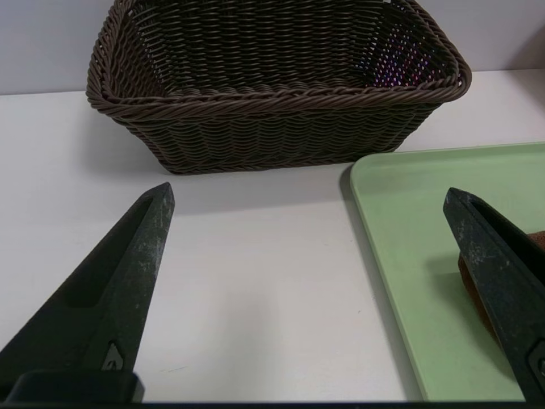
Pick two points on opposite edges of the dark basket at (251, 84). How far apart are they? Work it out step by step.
Physical size ≈ 28.4 cm
Edges: (87, 86), (468, 86)
Size in the image = 468 - 87 = 381 px
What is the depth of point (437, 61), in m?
0.314
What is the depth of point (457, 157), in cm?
36.3
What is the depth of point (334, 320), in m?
0.258
